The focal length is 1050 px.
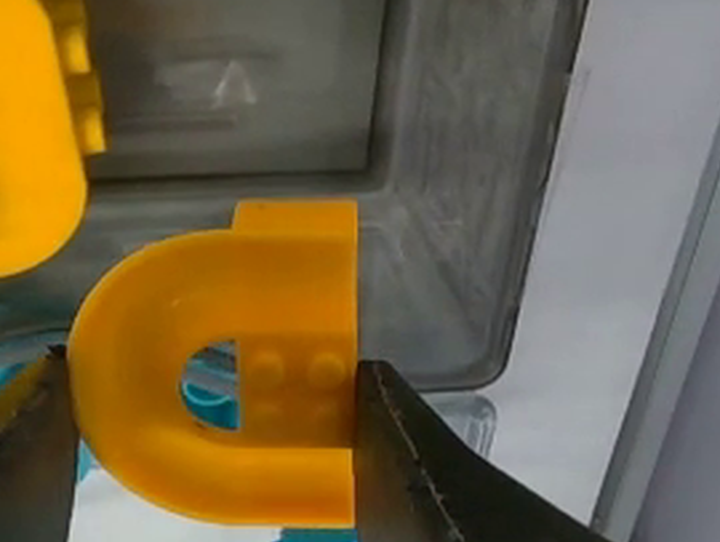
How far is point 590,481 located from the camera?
12.72 inches

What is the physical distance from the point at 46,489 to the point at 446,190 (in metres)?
0.111

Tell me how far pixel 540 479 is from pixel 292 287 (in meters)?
0.201

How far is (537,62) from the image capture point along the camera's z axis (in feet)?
0.545

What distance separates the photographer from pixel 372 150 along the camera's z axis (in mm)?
236

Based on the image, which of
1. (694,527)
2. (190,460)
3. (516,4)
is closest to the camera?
(190,460)

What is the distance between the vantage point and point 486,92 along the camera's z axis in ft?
0.614

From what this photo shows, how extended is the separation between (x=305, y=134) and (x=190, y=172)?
0.087ft

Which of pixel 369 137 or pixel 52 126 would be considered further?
pixel 369 137

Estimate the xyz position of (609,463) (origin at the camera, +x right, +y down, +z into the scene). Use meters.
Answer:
(0.073, 0.057, 0.321)

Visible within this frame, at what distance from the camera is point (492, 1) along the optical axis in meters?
0.178

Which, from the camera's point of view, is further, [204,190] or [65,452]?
[204,190]

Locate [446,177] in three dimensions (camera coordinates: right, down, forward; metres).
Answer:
(0.017, -0.019, 0.210)

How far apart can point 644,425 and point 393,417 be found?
0.223 metres

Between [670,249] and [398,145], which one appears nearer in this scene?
[398,145]

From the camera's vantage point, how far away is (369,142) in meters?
0.235

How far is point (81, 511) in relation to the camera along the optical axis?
0.917 feet

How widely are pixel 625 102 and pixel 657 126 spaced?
0.039 feet

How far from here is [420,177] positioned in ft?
0.737

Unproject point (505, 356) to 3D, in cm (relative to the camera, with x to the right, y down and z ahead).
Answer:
(2.6, 1.5, 19.4)

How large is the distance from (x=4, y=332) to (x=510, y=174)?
98 millimetres

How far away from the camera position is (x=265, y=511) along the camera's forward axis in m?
0.146

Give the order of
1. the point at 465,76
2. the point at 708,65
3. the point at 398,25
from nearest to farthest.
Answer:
the point at 465,76, the point at 398,25, the point at 708,65
